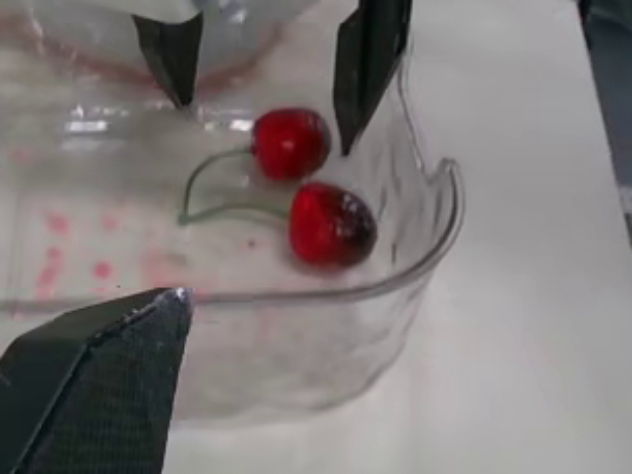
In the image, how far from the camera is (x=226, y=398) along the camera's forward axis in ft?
0.805

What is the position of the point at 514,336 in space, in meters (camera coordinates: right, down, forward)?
(0.070, 0.035, 0.282)

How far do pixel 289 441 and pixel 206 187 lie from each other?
0.353 feet

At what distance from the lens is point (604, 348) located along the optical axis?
28.3cm

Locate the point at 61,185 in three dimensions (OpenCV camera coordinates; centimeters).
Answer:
(-9.0, -1.8, 30.1)

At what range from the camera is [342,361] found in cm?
26.2

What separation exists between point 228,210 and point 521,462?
137mm

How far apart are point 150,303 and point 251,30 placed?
0.912ft

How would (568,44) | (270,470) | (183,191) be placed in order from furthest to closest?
(568,44), (183,191), (270,470)

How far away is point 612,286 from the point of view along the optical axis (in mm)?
304

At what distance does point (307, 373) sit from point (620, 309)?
0.410 feet

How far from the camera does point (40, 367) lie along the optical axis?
0.073m

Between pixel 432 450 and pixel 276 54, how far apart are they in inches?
7.63

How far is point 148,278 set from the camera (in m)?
0.280

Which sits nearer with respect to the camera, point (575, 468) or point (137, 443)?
point (137, 443)

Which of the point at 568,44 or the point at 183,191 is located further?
the point at 568,44

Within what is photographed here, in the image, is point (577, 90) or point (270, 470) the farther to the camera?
point (577, 90)

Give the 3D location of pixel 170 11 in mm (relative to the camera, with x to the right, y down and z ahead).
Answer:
(-30, -47, 176)

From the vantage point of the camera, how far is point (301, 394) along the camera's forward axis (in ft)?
0.832

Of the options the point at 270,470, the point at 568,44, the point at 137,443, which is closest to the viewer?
the point at 137,443

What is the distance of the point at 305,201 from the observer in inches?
10.82

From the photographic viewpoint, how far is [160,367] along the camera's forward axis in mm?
90

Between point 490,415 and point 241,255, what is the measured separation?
0.102 metres
